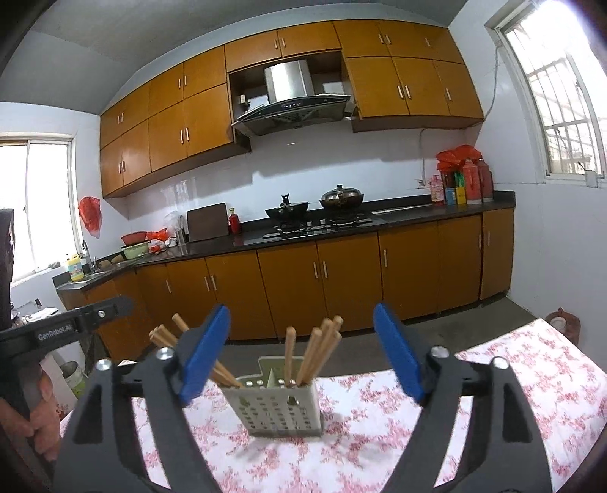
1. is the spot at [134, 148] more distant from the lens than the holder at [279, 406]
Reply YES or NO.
YES.
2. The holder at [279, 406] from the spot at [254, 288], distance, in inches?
Roughly 49.2 inches.
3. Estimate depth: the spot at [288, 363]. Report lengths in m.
Roughly 0.217 metres.
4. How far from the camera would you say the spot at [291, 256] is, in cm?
Roughly 141.2 centimetres.
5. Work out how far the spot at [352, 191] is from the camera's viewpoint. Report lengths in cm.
Roughly 150.5 centimetres.
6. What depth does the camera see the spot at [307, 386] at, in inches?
Roughly 9.8 inches.
